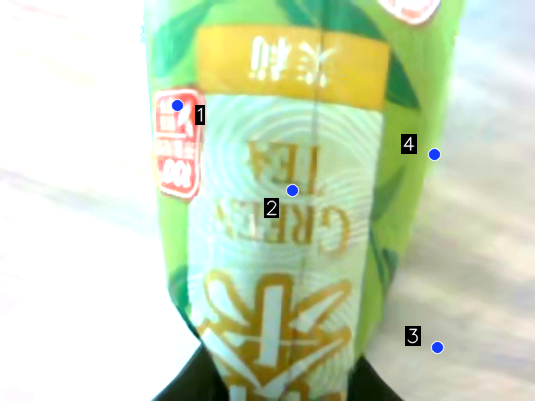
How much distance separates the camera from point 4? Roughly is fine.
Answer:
Roughly 102 mm from the viewpoint.
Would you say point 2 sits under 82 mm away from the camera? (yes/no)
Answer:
yes
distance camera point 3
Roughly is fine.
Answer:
Maybe 118 mm.
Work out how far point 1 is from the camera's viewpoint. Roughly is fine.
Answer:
Around 62 mm.
